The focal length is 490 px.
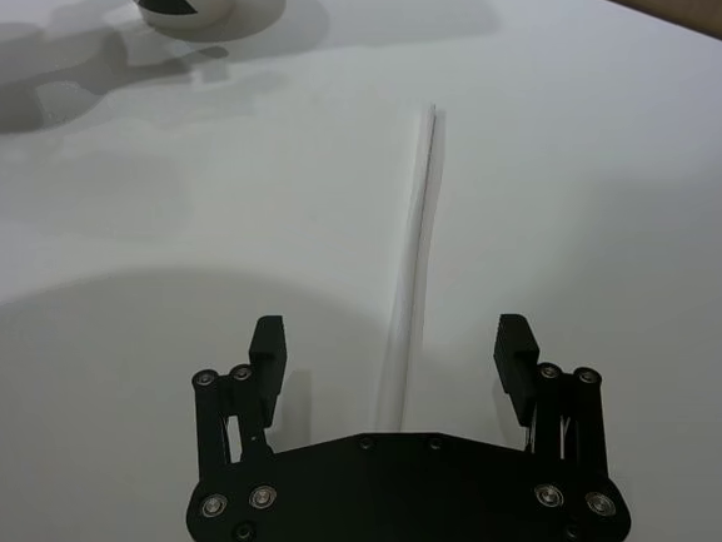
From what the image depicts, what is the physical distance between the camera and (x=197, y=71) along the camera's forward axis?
0.294 metres

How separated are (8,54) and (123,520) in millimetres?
282

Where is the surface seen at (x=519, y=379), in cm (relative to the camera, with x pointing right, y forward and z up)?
(5.0, 15.5, -3.5)

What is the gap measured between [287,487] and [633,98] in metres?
0.310

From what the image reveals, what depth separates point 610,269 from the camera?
0.762 feet

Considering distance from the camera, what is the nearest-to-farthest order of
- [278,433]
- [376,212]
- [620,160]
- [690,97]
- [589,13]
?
1. [278,433]
2. [376,212]
3. [620,160]
4. [690,97]
5. [589,13]

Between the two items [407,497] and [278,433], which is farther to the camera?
[278,433]

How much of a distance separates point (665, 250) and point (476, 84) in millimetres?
145

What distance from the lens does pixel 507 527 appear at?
0.100m

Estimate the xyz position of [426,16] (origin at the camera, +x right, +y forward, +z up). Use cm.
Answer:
(4.5, 33.9, 17.4)

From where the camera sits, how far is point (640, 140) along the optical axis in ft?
0.925

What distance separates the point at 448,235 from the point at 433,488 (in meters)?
0.148

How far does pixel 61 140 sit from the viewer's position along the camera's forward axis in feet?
0.846

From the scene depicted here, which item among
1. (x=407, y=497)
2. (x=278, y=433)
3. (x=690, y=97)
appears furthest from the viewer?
(x=690, y=97)

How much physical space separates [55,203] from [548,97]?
27.9cm

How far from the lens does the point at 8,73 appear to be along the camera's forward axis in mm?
284

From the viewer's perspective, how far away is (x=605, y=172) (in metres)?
0.267

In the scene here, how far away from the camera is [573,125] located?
28.7cm

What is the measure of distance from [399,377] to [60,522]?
0.130 m

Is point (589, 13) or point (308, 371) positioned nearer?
point (308, 371)

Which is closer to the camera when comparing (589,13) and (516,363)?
(516,363)

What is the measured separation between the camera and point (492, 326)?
0.213m

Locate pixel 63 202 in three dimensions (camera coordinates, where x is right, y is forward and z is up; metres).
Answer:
(-0.144, 0.237, 0.033)
